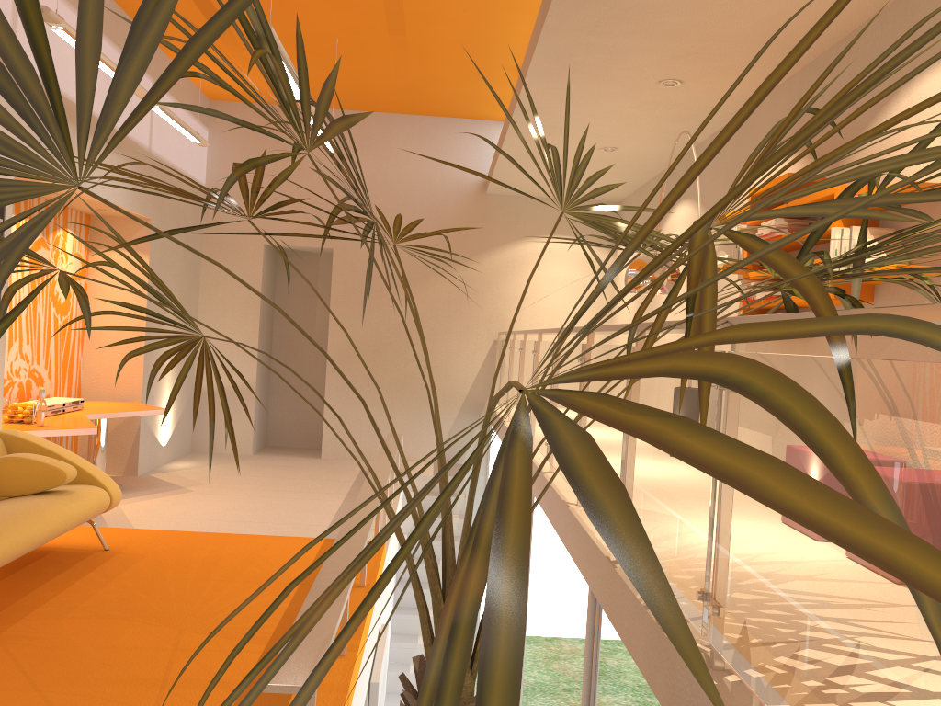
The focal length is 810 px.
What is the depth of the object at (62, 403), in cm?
704.8
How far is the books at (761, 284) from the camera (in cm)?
507.4
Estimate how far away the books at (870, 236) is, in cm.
385.1
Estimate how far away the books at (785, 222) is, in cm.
483.1
